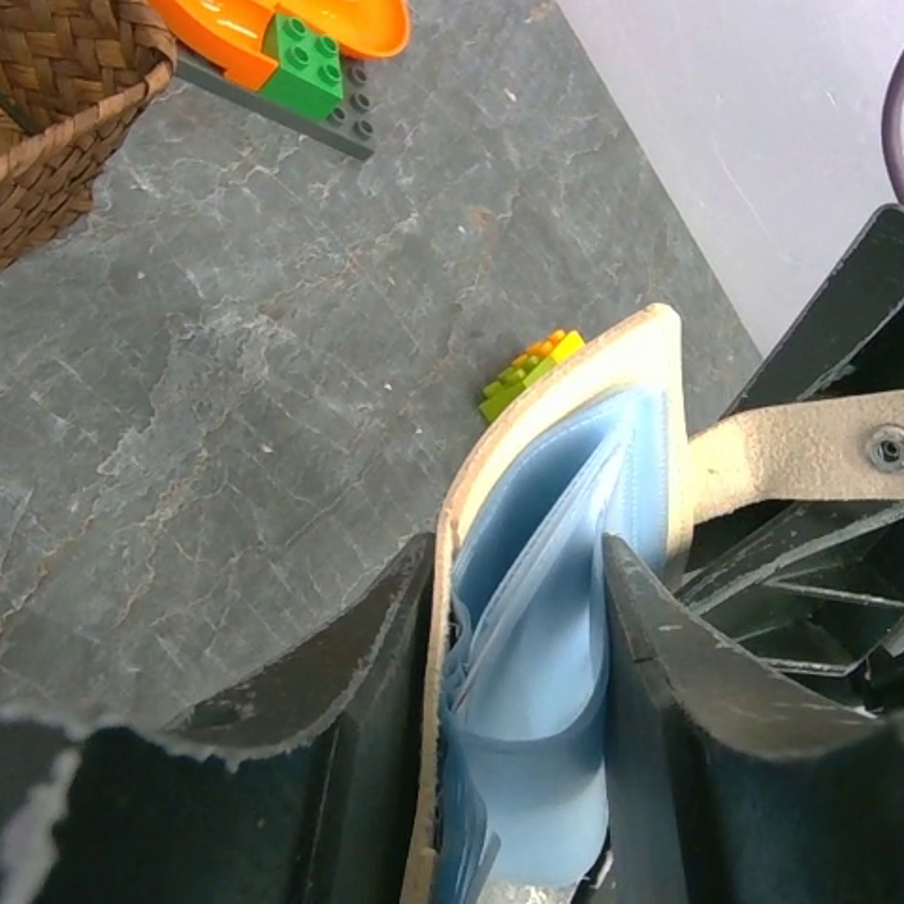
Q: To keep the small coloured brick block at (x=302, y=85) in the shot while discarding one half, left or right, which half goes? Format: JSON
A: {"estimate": "right"}
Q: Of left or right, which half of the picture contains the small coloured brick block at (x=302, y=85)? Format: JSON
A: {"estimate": "left"}
